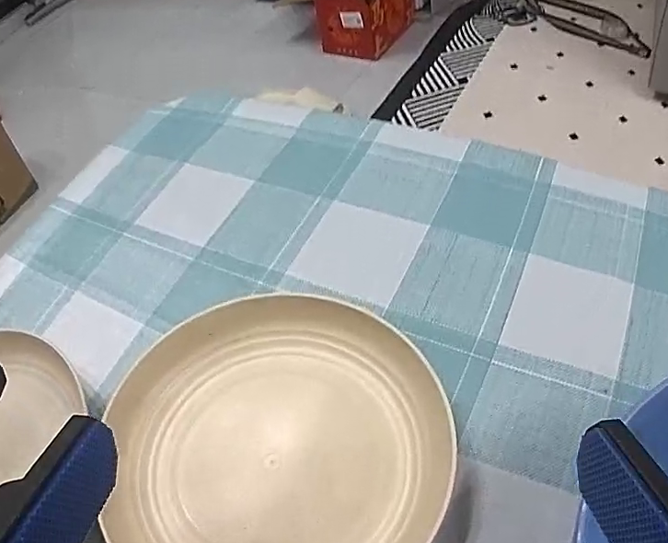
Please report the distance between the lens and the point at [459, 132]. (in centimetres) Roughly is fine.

Around 115 centimetres.

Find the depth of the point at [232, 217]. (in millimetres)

Its depth is about 433 millimetres.

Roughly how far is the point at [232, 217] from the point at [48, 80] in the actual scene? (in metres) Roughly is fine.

Roughly 1.67 metres.

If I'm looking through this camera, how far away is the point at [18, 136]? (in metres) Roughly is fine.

Depth: 1.48 metres.

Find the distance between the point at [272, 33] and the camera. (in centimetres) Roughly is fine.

The depth is 159 centimetres.

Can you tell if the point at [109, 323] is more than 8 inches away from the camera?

yes

